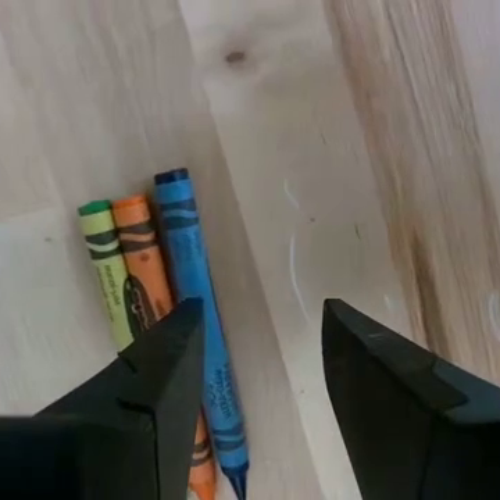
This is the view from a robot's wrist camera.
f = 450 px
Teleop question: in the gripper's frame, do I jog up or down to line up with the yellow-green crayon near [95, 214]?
up
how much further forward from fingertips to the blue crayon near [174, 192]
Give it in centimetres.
0.7 centimetres
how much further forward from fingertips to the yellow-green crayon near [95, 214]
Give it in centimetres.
0.7 centimetres
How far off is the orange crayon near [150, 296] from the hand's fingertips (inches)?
1.2 inches
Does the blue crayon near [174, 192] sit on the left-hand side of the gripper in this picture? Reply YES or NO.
YES
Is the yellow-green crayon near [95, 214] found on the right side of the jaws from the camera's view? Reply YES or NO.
NO
